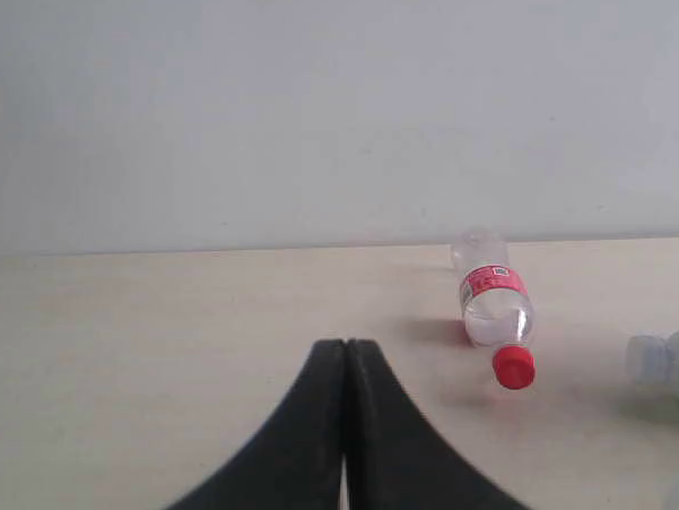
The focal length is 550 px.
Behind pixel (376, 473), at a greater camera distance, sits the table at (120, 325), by 0.472 meters.
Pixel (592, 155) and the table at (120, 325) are 0.587 meters apart.
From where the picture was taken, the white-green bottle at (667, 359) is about 0.441 meters away.
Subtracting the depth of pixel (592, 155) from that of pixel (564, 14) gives -0.095 meters.
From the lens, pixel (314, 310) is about 0.570 meters away.
